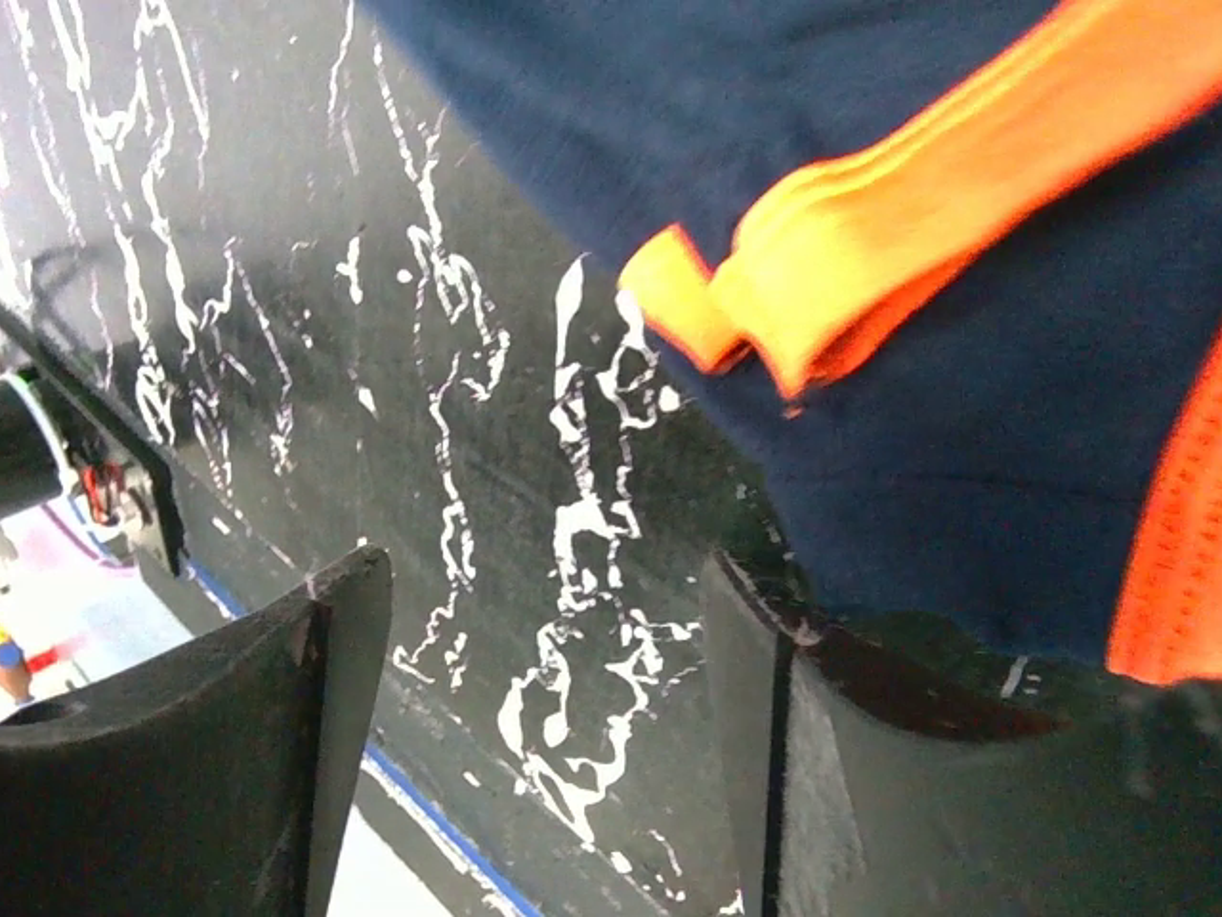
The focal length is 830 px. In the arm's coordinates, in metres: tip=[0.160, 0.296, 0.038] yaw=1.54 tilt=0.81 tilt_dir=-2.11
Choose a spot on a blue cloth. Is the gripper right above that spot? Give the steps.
Blue cloth: pixel (957, 469)
Going straight down, the gripper lands at: (630, 508)
Error right in the image ≈ 0.059 m
Error up in the image ≈ 0.035 m
Image right, in the arm's axes = (cos(yaw), sin(yaw)) = (cos(1.54), sin(1.54)) = (0.031, 1.000)
Image up, in the arm's axes = (-sin(yaw), cos(yaw)) = (-1.000, 0.031)
Move = error right × image right + error up × image up = 0.059 × (0.031, 1.000) + 0.035 × (-1.000, 0.031) = (-0.033, 0.060) m
Goal = tip + move = (0.160, 0.296) + (-0.033, 0.060) = (0.127, 0.356) m
Length of the move = √((-0.033)² + 0.060²) = 0.068 m
Lined up (within 0.02 m)? 0.068 ≥ 0.02, so no
